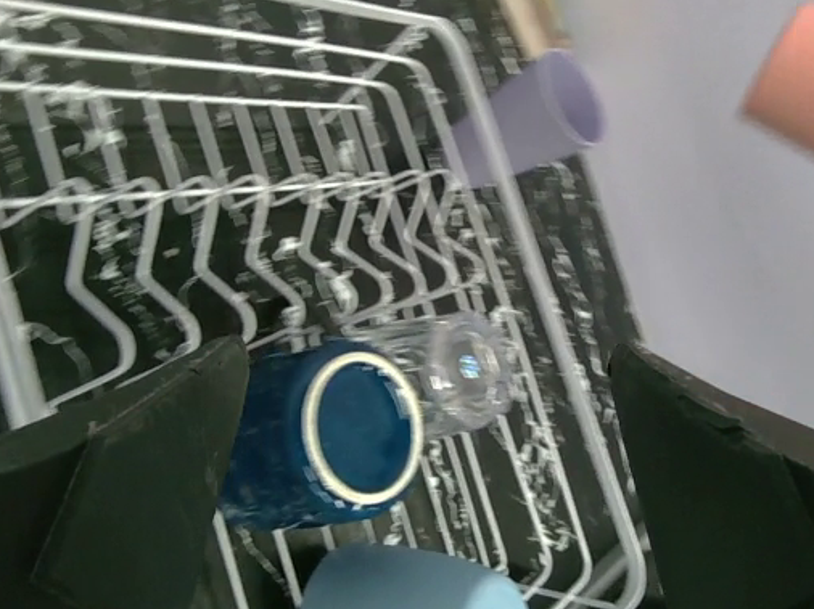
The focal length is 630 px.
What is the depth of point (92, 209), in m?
0.33
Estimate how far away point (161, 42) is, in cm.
40.1
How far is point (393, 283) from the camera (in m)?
0.48
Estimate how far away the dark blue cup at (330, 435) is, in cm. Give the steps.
True span ≈ 8.7 cm
Edge pixels: (309, 526), (353, 340)
Span in pixels = sqrt((353 - 309)^2 + (526 - 340)^2) = 191 px
Depth = focal length * true span / span in pixels = 630 * 8.7 / 191 = 28.7 cm
